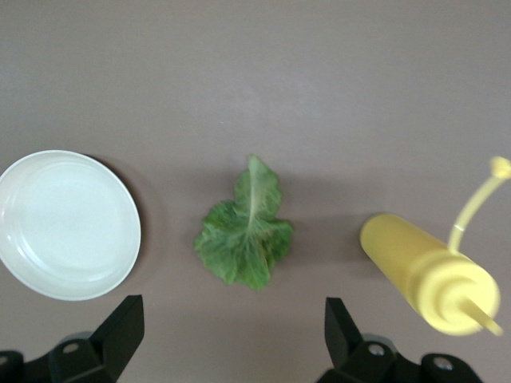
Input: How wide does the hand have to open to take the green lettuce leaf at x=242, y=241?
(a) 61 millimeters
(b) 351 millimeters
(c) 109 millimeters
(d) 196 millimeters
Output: c
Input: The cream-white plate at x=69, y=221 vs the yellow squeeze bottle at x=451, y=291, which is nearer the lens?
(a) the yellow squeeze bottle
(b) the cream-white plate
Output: a
